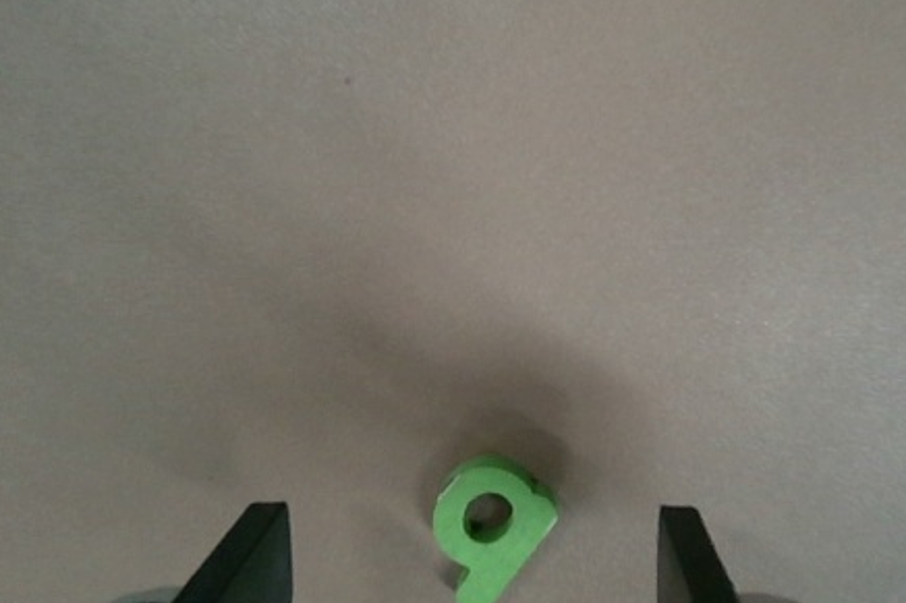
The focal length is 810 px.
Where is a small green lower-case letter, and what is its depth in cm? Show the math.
Pixel: (490, 552)
Edge pixels: (437, 499), (524, 563)
Size in the image = sqrt((524 - 437)^2 + (563 - 499)^2) = 108 px
Real size: about 2.4 cm
Distance = focal length * real size / size in the image = 810 * 2.4 / 108 = 18.0 cm
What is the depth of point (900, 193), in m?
0.18
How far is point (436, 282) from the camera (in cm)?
17.6
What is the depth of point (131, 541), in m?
0.18
